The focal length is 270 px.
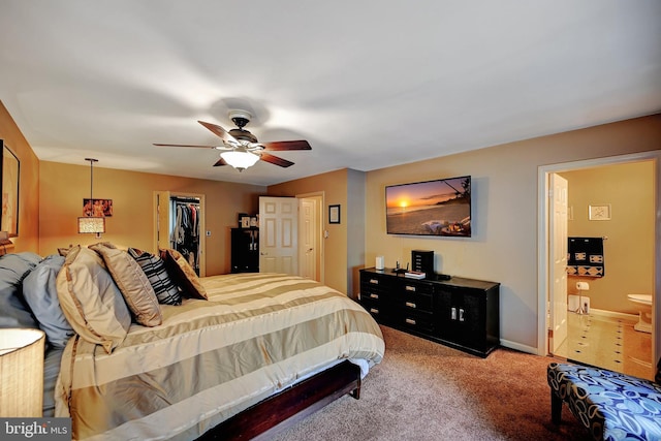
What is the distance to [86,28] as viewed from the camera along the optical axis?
1312mm

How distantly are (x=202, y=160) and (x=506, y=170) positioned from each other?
3980mm

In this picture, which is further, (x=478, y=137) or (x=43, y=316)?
(x=478, y=137)

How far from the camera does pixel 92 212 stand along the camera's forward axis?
4355 mm

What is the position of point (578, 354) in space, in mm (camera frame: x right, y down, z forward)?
(2694, 1456, 2953)

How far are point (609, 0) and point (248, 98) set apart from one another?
2.02 m

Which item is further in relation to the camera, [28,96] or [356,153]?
[356,153]

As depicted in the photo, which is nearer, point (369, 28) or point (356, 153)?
point (369, 28)

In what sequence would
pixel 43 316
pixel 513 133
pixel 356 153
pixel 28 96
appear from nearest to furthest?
pixel 43 316
pixel 28 96
pixel 513 133
pixel 356 153

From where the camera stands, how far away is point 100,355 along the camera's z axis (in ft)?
4.15

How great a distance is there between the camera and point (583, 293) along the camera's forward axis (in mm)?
4230

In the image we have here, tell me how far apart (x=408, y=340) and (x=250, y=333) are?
2.28 meters

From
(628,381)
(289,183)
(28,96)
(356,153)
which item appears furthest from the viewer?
(289,183)

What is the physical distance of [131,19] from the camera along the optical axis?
4.11ft

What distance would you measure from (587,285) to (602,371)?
3003mm

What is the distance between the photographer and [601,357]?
287 centimetres

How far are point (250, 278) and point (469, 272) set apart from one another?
105 inches

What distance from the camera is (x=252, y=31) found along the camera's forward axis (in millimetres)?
1353

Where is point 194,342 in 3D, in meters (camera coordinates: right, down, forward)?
(-0.76, 0.68, 1.52)

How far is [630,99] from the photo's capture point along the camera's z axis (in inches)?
81.6

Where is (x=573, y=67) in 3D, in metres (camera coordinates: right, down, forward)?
(1.49, -0.94, 1.67)

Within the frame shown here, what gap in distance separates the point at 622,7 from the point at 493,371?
2.79 meters

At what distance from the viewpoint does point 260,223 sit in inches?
210
